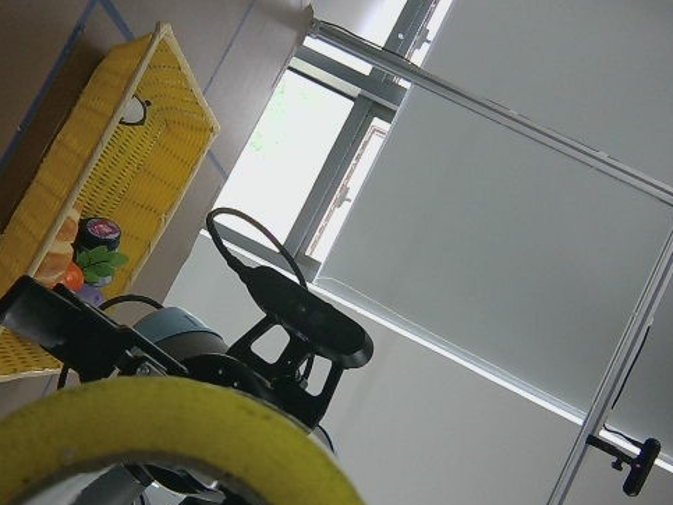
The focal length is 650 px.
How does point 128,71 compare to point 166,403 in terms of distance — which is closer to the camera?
point 166,403

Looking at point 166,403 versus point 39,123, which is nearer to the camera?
point 166,403

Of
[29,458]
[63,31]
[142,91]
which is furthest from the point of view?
[142,91]

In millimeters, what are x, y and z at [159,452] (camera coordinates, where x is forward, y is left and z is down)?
(99, 27, 31)

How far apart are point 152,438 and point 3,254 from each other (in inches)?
23.50

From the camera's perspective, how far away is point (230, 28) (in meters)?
0.974

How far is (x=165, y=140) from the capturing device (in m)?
0.880

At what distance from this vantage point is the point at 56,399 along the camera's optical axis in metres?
0.102

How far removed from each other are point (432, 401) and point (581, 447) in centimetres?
133.1

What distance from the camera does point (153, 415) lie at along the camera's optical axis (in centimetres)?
9.9

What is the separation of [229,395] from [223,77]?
1010 mm

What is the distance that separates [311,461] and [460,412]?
2.694 metres

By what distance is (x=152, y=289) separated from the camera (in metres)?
1.231

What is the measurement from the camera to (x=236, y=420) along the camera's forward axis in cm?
10.0

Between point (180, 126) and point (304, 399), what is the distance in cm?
58.4

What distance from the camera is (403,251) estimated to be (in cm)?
276.1

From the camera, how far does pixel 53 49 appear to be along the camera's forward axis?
1.894 ft

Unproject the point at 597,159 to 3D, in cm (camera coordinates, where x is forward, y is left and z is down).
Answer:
(143.8, -56.7, -20.2)

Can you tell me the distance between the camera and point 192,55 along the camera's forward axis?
0.889 metres

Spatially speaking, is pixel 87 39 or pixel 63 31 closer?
pixel 63 31

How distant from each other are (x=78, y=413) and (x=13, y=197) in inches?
23.41

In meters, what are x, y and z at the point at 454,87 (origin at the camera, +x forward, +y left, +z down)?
(1.410, -0.255, -0.356)

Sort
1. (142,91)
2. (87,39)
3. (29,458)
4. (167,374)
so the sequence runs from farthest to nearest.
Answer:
(142,91) > (87,39) > (167,374) > (29,458)
